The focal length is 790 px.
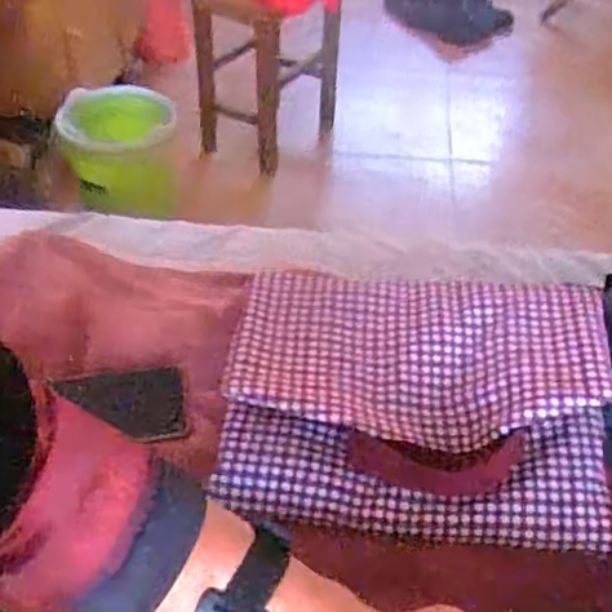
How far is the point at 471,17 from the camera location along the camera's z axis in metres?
2.64

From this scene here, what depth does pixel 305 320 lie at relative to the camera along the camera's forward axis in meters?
0.72

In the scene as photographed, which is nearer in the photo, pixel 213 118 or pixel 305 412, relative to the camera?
pixel 305 412

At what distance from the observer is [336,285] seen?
76.3cm

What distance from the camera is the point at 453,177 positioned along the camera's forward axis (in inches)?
90.30

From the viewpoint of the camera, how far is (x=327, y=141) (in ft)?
7.66

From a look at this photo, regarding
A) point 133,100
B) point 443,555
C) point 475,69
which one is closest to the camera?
point 443,555

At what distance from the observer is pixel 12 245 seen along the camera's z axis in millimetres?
839

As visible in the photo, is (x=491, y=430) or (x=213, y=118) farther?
(x=213, y=118)

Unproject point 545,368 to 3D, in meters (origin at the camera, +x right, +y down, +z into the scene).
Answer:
(0.200, 0.052, 0.653)

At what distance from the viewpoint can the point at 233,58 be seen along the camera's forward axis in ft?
6.82

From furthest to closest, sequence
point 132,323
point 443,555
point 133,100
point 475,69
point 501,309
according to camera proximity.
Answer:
point 475,69, point 133,100, point 132,323, point 501,309, point 443,555

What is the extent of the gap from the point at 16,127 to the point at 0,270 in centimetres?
106.2

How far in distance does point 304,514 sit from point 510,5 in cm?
240.7

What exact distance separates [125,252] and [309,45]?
1.30 meters

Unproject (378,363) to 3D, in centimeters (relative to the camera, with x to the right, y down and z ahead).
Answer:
(6.4, 5.0, 69.2)

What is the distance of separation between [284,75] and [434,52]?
0.55 metres

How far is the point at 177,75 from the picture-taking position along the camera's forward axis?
215.0 centimetres

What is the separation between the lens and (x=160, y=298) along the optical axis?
0.83m

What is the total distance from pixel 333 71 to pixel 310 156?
27.1 centimetres

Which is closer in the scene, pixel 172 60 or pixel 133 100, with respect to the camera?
pixel 133 100

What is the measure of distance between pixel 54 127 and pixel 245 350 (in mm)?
1285

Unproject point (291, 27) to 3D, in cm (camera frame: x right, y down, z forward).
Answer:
(-3.6, -69.2, 198.5)
